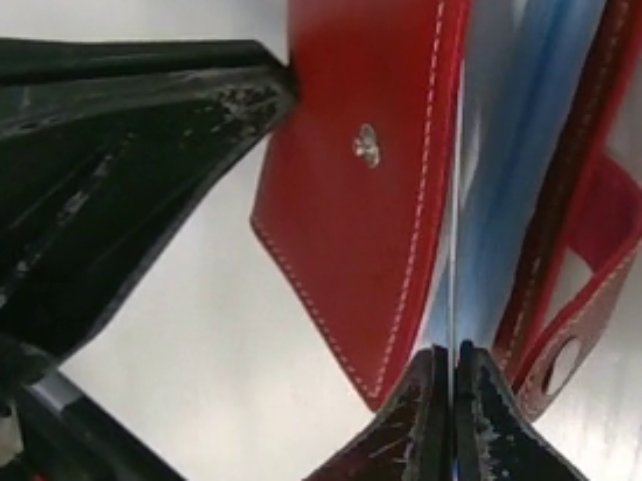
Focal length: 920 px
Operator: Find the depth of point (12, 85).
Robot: Looks like 19.1 cm.
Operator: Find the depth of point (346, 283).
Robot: Looks like 19.0 cm.
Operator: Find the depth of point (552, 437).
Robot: Looks like 19.8 cm.
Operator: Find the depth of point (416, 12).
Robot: Looks like 13.7 cm.
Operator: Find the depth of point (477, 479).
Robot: Looks like 8.9 cm.
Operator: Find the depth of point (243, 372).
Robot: Looks like 30.2 cm.
